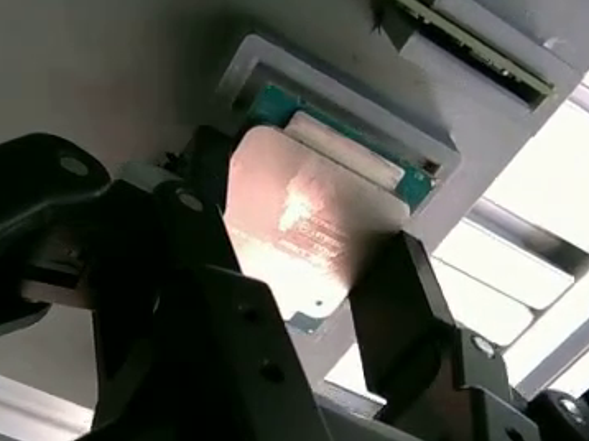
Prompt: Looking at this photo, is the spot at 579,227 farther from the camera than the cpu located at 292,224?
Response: yep

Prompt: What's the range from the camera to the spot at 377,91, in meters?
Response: about 0.156 meters

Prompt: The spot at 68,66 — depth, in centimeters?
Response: about 15.1 centimeters

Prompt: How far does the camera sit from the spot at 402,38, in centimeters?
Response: about 13.0 centimeters

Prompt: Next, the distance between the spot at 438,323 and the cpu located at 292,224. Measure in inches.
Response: about 1.6 inches

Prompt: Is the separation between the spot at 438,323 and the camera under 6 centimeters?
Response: nope

